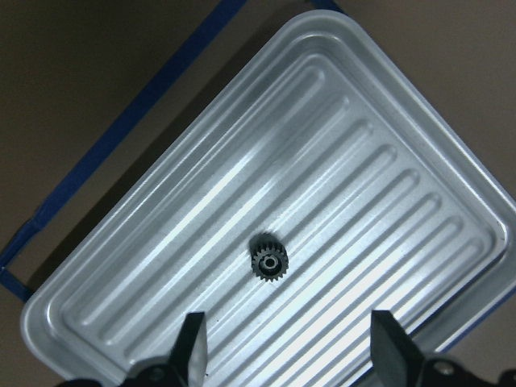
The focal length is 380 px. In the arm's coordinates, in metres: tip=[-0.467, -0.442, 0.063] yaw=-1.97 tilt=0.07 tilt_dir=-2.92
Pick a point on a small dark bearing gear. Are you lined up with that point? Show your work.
Small dark bearing gear: at (268, 263)
Where the gripper would land: (276, 275)
Error right in the image: about -0.005 m
Error up in the image: about 0.006 m
Image right, in the arm's axes = (cos(yaw), sin(yaw)) = (cos(-1.97), sin(-1.97)) = (-0.389, -0.921)
Image up, in the arm's axes = (-sin(yaw), cos(yaw)) = (0.921, -0.389)
Move = error right * image right + error up * image up = -0.005 * (-0.389, -0.921) + 0.006 * (0.921, -0.389) = (0.007, 0.002) m
Target = tip + move = (-0.467, -0.442) + (0.007, 0.002) = (-0.460, -0.440) m
Length of the move = sqrt(0.007^2 + 0.002^2) = 0.007 m
Lined up (within 0.02 m)? 0.007 < 0.02, so yes
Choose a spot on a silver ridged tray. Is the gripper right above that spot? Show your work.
Silver ridged tray: at (378, 122)
Where the gripper would land: (276, 275)
Error right in the image: about 0.060 m
Error up in the image: about 0.087 m
Image right, in the arm's axes = (cos(yaw), sin(yaw)) = (cos(-1.97), sin(-1.97)) = (-0.389, -0.921)
Image up, in the arm's axes = (-sin(yaw), cos(yaw)) = (0.921, -0.389)
Move = error right * image right + error up * image up = 0.060 * (-0.389, -0.921) + 0.087 * (0.921, -0.389) = (0.057, -0.089) m
Target = tip + move = (-0.467, -0.442) + (0.057, -0.089) = (-0.410, -0.531) m
Length of the move = sqrt(0.057^2 + (-0.089)^2) = 0.106 m
Lined up (within 0.02 m)? 0.106 >= 0.02, so no
